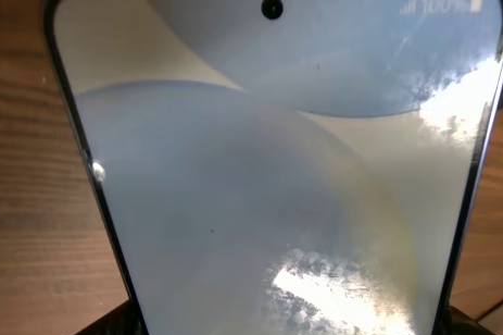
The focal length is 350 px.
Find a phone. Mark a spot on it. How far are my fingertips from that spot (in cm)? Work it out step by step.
Where the fingertips would meet: at (293, 321), depth: about 9.5 cm
Phone: at (281, 119), depth: about 6.3 cm
Forward = object depth - fingertip depth = 6.3 - 9.5 = -3.2 cm
Right of the fingertips: about -0.2 cm
Down from the fingertips: about -4.7 cm
Straight-line distance = sqrt(forward^2 + right^2 + down^2) = sqrt((-3.2)^2 + (-0.2)^2 + (-4.7)^2) = 5.7 cm
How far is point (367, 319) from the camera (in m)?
0.084
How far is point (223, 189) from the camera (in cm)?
7.0
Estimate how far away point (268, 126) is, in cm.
6.4
